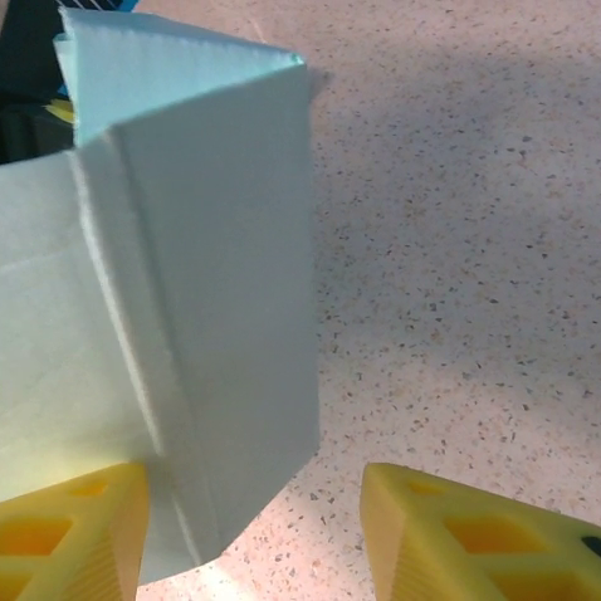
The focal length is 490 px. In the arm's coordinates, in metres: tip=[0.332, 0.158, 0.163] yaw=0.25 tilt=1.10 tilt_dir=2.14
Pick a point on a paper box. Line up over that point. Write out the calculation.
Paper box: pixel (60, 317)
Going straight down, the gripper lands at: (448, 548)
Offset right in the image ≈ -0.006 m
Offset up in the image ≈ 0.018 m
Image right, in the arm's axes = (cos(yaw), sin(yaw)) = (cos(0.25), sin(0.25)) = (0.969, 0.247)
Image up, in the arm's axes = (-sin(yaw), cos(yaw)) = (-0.247, 0.969)
Move = offset right × image right + offset up × image up = -0.006 × (0.969, 0.247) + 0.018 × (-0.247, 0.969) = (-0.010, 0.016) m
Goal = tip + move = (0.332, 0.158) + (-0.010, 0.016) = (0.322, 0.174) m
Length of the move = √((-0.010)² + 0.016²) = 0.019 m
Lined up before the move (within 0.02 m)? 0.019 < 0.02, so yes
